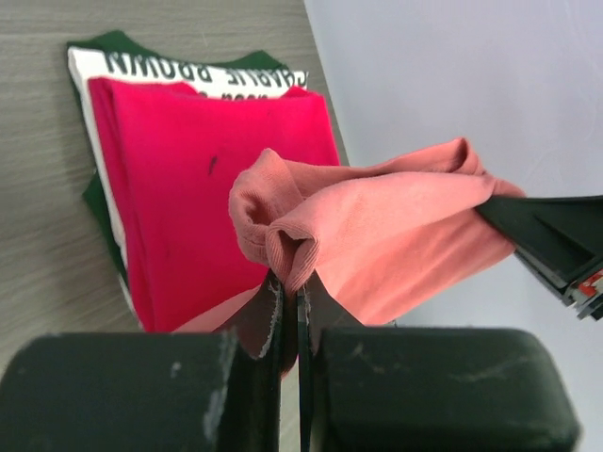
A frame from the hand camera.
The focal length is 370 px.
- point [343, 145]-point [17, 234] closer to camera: point [17, 234]
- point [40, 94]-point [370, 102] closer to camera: point [40, 94]
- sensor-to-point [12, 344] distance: 24.3 cm
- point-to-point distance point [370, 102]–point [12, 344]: 47.5 cm
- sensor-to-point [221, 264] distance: 27.9 cm
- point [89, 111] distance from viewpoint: 26.9 cm
